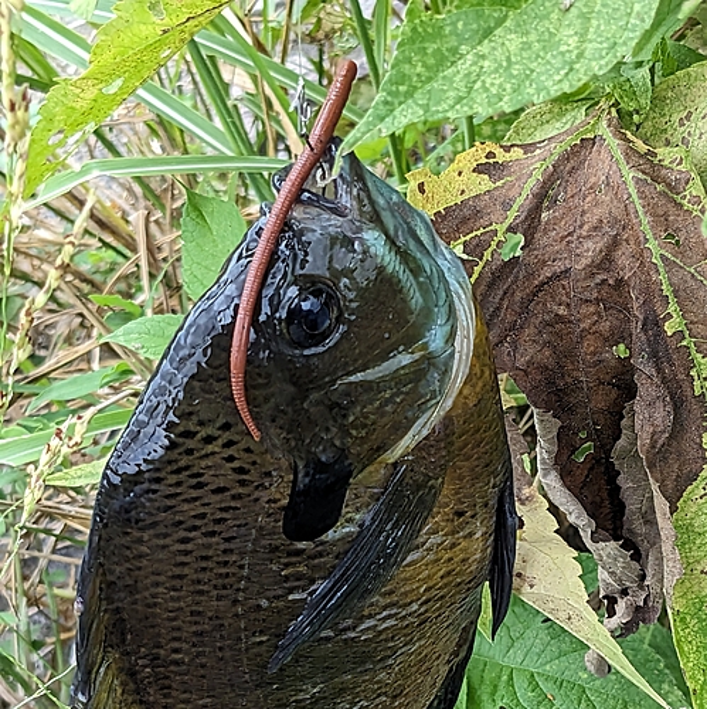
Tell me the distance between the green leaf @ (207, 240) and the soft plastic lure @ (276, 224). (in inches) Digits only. 5.0
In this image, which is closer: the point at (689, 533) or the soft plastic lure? soft plastic lure
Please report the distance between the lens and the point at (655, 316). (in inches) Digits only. 12.4
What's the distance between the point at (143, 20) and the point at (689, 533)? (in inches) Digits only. 6.2
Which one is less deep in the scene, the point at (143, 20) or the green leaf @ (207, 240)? point at (143, 20)
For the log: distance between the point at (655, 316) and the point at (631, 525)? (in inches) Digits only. 2.3
